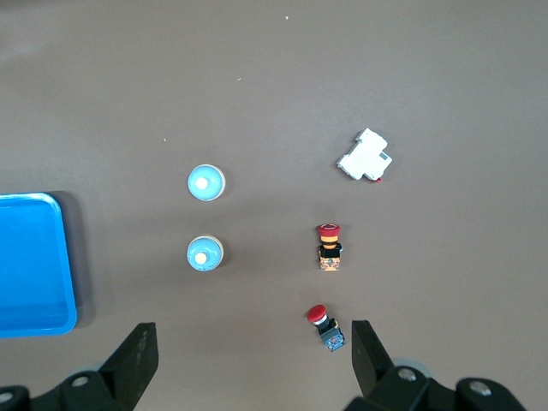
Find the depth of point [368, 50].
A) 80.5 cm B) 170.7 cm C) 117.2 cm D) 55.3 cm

D) 55.3 cm

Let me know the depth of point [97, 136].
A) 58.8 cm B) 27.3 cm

A) 58.8 cm

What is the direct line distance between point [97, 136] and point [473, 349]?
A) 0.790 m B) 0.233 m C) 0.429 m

A) 0.790 m

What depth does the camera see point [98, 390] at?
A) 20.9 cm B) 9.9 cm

B) 9.9 cm

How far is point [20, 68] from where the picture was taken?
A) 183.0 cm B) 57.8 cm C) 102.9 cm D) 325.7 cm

B) 57.8 cm

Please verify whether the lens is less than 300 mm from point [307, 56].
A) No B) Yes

A) No

